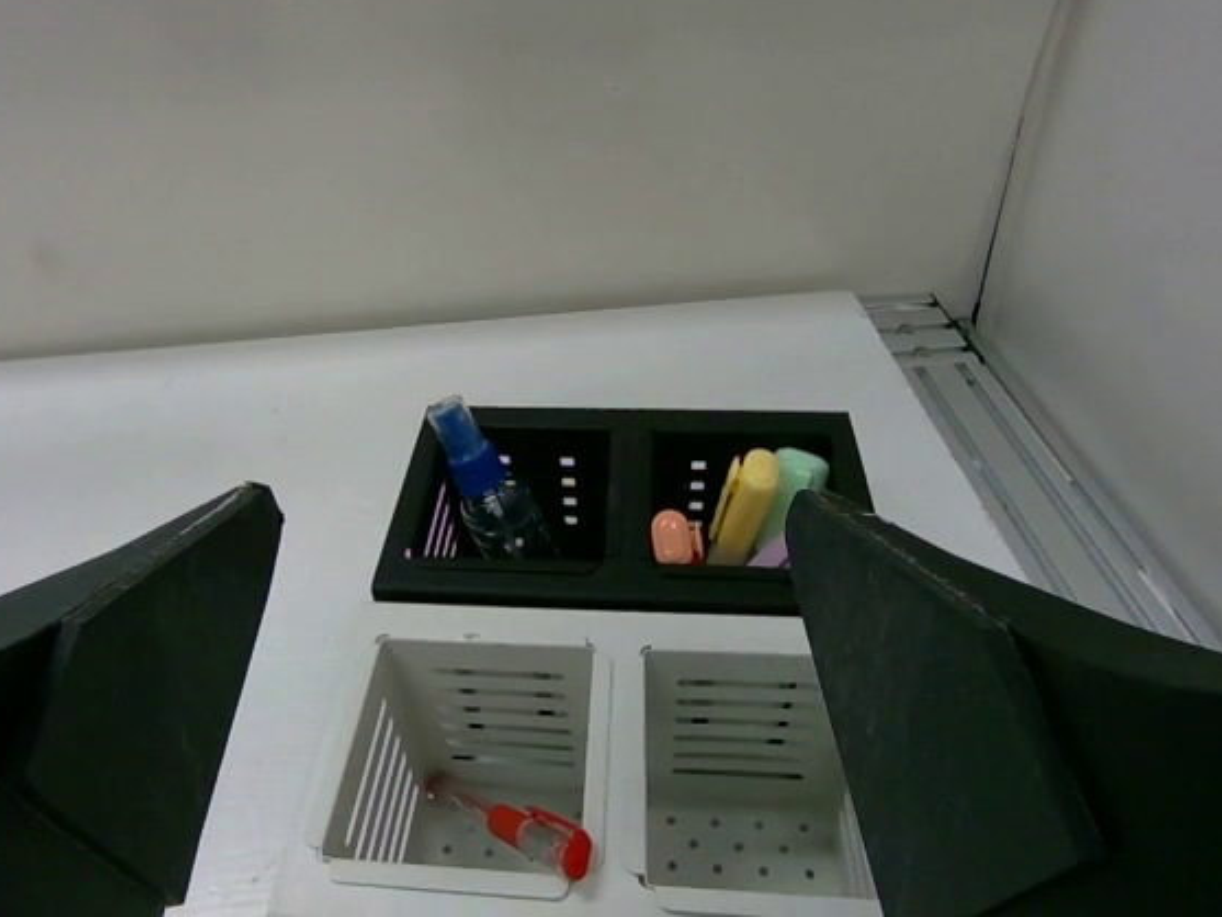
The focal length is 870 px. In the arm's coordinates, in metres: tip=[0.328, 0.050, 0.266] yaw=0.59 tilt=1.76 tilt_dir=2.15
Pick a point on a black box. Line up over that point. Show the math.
Black box: at (604, 468)
Going straight down, the gripper lands at: (568, 853)
Error right in the picture ≈ 0.018 m
Error up in the picture ≈ 0.174 m
Picture right, in the arm's axes = (cos(yaw), sin(yaw)) = (cos(0.59), sin(0.59)) = (0.831, 0.556)
Picture up, in the arm's axes = (-sin(yaw), cos(yaw)) = (-0.556, 0.831)
Move = error right × picture right + error up × picture up = 0.018 × (0.831, 0.556) + 0.174 × (-0.556, 0.831) = (-0.082, 0.155) m
Target = tip + move = (0.328, 0.050) + (-0.082, 0.155) = (0.246, 0.205) m
Distance to move = √((-0.082)² + 0.155²) = 0.175 m
Lined up already (within 0.02 m)? 0.175 ≥ 0.02, so no
